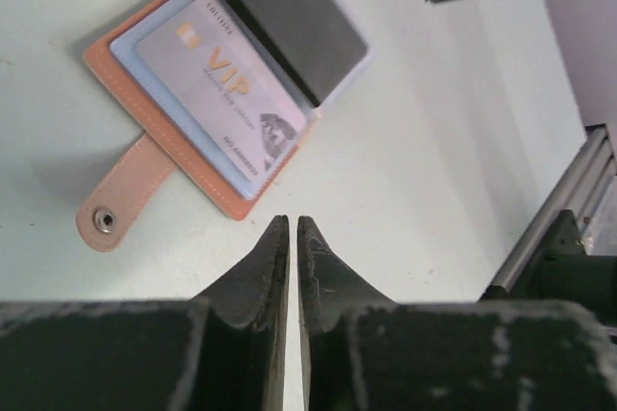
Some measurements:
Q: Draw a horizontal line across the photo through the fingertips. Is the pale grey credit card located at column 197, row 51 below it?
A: No
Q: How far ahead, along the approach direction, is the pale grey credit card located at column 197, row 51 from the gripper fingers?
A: Approx. 9.5 centimetres
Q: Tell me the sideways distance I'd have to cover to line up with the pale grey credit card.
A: Left by 4.6 centimetres
